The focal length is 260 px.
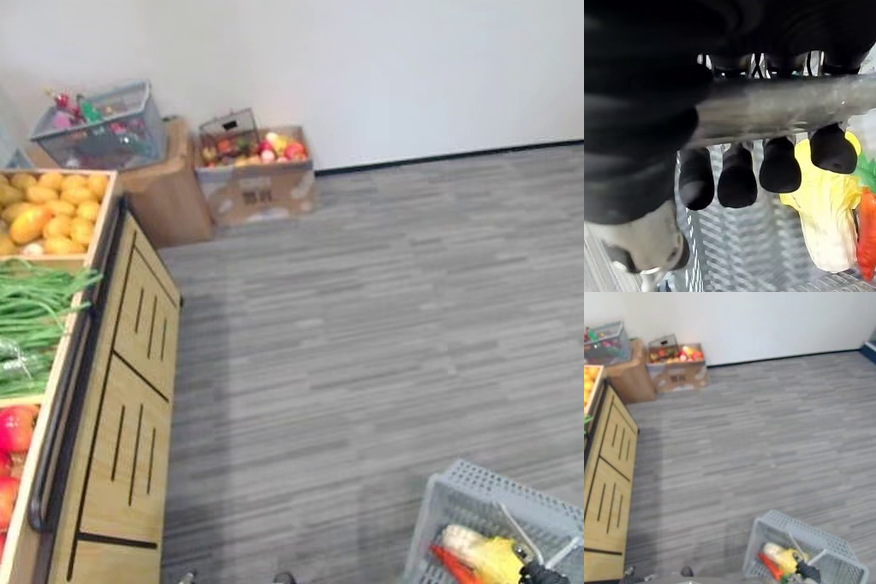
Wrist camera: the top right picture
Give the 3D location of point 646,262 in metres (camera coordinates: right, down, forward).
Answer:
(-0.026, 0.037, 0.079)

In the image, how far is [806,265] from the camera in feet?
1.10

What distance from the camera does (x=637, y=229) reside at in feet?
0.23

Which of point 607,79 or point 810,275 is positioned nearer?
point 607,79

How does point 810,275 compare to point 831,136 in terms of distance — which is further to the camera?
point 810,275

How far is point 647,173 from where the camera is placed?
6.3cm

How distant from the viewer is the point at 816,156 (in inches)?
4.43

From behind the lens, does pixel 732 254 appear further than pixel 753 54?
Yes

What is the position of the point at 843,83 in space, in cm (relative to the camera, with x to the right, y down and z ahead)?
(4.2, -2.3, 9.8)

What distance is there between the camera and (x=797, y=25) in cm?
7.7

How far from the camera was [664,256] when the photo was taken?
0.267 feet

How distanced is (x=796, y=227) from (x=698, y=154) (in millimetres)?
263

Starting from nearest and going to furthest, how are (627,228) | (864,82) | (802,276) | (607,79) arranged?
(607,79)
(627,228)
(864,82)
(802,276)

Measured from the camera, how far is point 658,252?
0.08 m

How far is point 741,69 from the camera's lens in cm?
10.2

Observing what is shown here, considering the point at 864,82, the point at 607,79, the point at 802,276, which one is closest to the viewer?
the point at 607,79

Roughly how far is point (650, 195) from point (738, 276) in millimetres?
311

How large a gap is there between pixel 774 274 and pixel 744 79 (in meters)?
0.31

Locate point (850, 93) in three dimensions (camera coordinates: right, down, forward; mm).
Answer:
(45, -20, 98)

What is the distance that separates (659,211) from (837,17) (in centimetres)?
7.3

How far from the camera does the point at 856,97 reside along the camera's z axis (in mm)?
99

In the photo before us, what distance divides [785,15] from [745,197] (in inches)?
3.17

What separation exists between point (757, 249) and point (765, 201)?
6.6 centimetres
